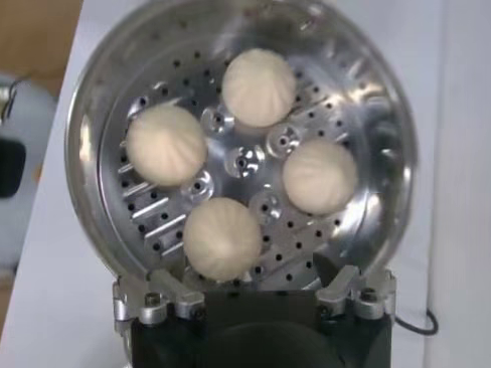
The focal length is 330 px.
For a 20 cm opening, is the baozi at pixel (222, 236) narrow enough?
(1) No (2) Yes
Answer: 2
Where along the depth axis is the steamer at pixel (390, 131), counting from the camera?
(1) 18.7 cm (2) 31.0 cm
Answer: 2
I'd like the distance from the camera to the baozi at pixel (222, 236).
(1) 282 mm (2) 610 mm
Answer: 1
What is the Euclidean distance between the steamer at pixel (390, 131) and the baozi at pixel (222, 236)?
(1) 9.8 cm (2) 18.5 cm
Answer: 2
